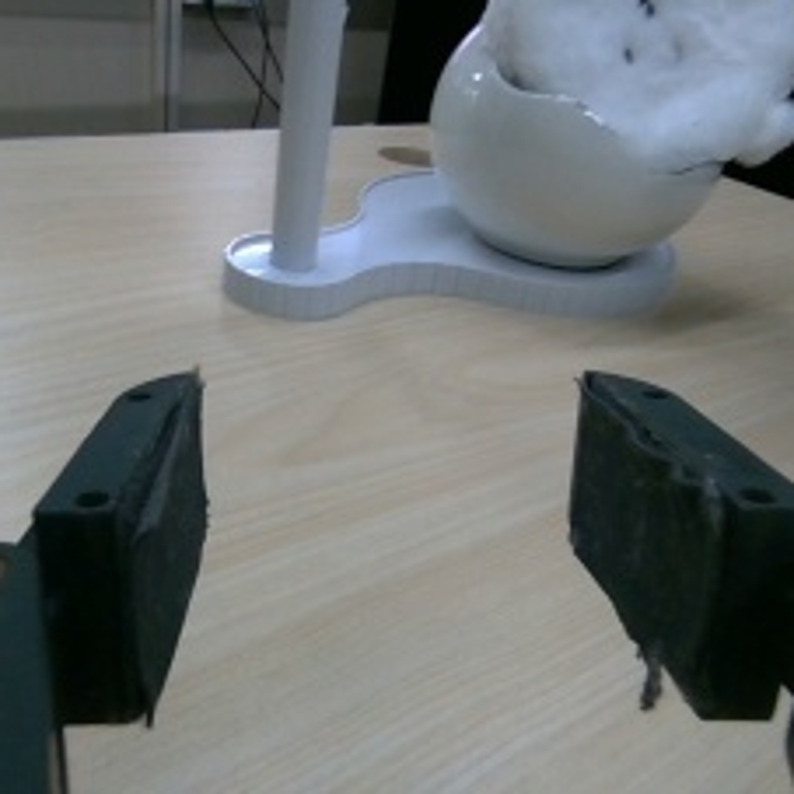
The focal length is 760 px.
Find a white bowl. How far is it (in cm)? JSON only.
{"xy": [557, 194], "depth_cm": 31.5}
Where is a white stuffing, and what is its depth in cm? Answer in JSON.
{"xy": [655, 33], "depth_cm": 32.5}
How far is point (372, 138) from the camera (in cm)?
57.9
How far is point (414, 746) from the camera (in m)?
0.151
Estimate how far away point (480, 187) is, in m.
0.333
